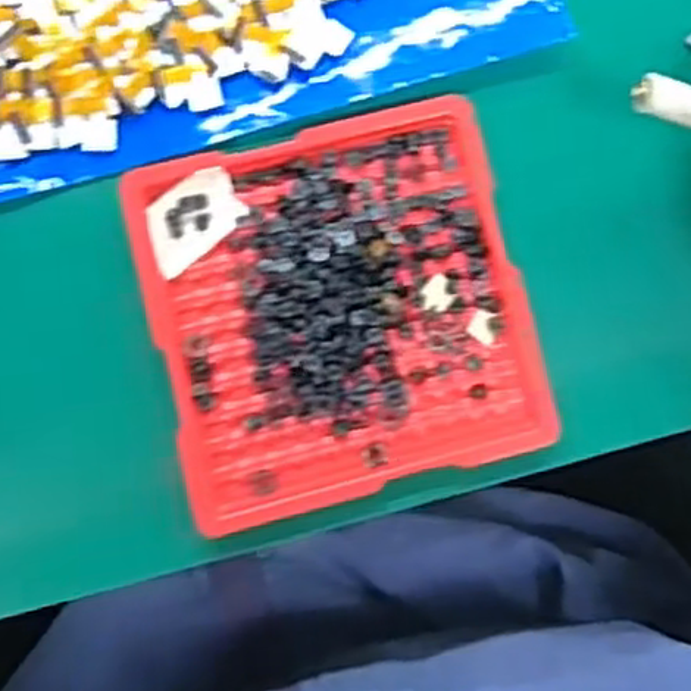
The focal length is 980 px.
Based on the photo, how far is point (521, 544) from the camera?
0.38m

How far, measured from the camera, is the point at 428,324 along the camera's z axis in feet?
0.91

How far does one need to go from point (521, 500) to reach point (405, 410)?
0.521 ft

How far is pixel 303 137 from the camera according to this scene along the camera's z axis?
27.1 centimetres

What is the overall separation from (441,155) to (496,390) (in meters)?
0.07

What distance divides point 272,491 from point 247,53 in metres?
0.12

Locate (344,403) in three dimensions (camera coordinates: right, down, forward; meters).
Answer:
(0.000, 0.015, 0.275)

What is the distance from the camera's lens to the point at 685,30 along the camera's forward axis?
28.4cm

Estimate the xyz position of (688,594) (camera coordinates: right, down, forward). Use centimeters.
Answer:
(12.9, 9.2, 38.7)

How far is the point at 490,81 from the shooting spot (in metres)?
0.28

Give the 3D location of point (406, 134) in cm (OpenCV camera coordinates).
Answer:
(1.8, -6.1, 27.6)

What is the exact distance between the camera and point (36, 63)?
26.9 cm

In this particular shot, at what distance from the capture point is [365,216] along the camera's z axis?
275 millimetres

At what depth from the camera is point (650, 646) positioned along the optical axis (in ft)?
1.07

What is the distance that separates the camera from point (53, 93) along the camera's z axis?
0.881 ft
